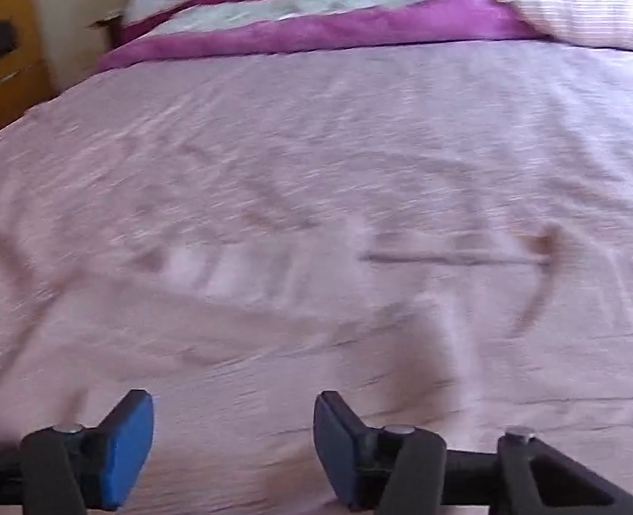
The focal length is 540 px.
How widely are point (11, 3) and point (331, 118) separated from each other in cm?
221.5

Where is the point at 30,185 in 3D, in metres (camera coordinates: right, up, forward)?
(-0.329, 0.087, 0.573)

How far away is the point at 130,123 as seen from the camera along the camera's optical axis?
0.760m

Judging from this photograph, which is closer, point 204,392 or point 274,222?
point 204,392

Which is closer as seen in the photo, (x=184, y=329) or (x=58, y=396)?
(x=58, y=396)

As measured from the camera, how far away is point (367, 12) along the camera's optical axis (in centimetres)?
105.7

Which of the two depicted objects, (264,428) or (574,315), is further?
(574,315)

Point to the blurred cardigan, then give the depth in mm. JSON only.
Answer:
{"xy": [306, 345], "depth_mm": 276}

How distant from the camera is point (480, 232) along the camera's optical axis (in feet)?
1.214

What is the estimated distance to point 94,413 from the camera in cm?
23.0

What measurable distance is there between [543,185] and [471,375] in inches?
10.02

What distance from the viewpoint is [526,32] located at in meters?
0.998

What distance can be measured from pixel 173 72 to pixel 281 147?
2.003 feet

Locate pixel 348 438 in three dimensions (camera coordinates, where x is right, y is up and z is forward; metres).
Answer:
(0.007, -0.034, 0.101)

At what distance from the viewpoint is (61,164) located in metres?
0.630

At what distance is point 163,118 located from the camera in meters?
0.768

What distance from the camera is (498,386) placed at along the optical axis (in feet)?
0.798

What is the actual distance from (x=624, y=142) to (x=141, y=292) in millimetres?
521
